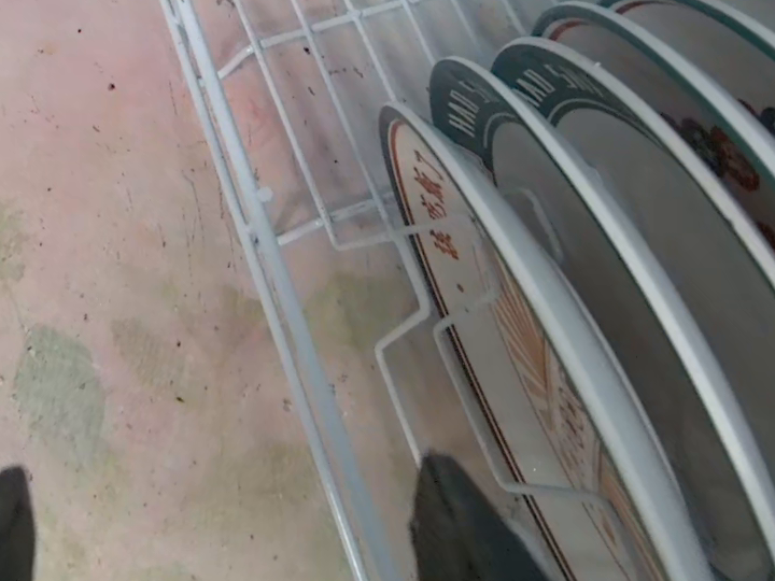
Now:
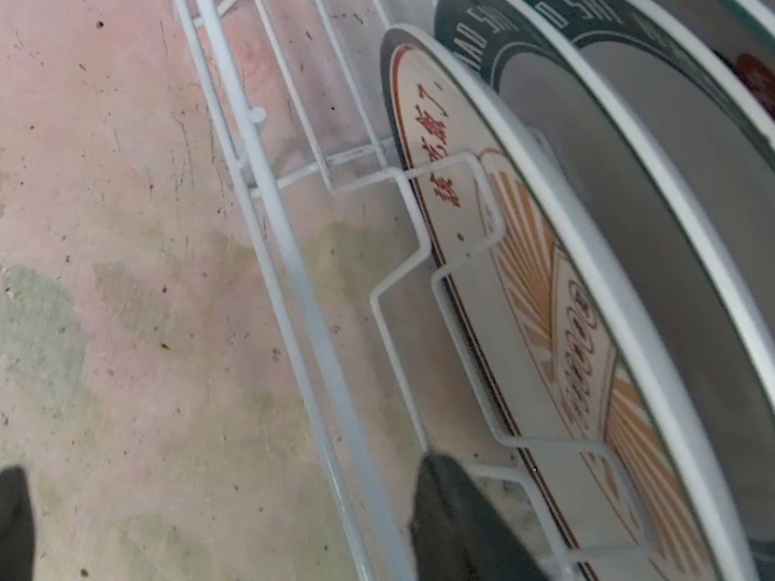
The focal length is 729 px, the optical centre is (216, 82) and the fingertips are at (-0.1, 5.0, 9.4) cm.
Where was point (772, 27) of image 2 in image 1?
[721, 107]
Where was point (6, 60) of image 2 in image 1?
[24, 125]
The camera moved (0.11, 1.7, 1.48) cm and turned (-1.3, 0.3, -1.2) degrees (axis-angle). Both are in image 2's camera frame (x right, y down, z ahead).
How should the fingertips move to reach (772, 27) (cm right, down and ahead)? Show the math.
Match in image 1: (721, 107)
Lens distortion: small
Without the rotation = (721, 107) rotated by (1.3, -0.3, 1.2) degrees = (715, 101)
Parallax in y = 101 - 27 = 74 px
Pixels from centre = 101 - 82 = 19 px
Depth = (focal length * move down - pixels from centre * move ahead) / parallax = (729 * 1.7 - 19 * 1.48) / 74 = (1239.3 - 28.12) / 74 = 1211.18 / 74 = 16.4 cm
Right of the camera = (x - centre x) * depth / focal length = (772 - 216) * 16.4 / 729 = 12.5 cm
Down from the camera = (y - centre y) * depth / focal length = (27 - 82) * 16.4 / 729 = -1.2 cm
Offset = (right, down, depth) - fingertips = (12.5, -1.2, 16.4) - (-0.1, 5.0, 9.4) = (12.6, -6.2, 7.0) cm
Is that point where the fingertips would close? no
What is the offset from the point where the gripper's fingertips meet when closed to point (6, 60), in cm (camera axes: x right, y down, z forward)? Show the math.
Match in image 1: (24, 125)
Lens distortion: small, but non-square pixels can throw off triangulation
Depth ~ 30.0 cm
Right of the camera = (x - centre x) * depth / focal length = (6 - 216) * 30.0 / 729 = -8.6 cm
Down from the camera = (y - centre y) * depth / focal length = (60 - 82) * 30.0 / 729 = -0.9 cm
Offset = (right, down, depth) - fingertips = (-8.6, -0.9, 30.0) - (-0.1, 5.0, 9.4) = (-8.5, -5.9, 20.6) cm
Is that point where the fingertips would close? no
